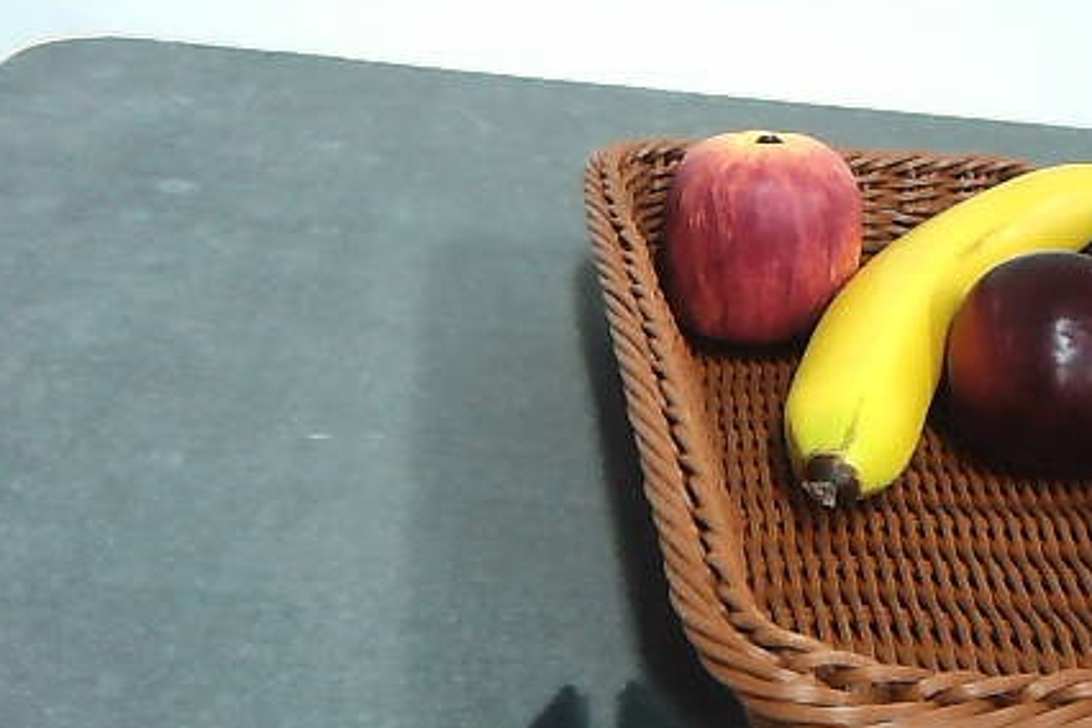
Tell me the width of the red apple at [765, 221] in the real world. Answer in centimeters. Just about 6.5 centimeters.
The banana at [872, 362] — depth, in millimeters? I'd estimate 338 millimeters.
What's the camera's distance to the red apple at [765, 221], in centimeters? The red apple at [765, 221] sits about 37.6 centimeters away.
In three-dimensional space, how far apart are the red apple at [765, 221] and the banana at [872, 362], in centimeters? roughly 6.6 centimeters
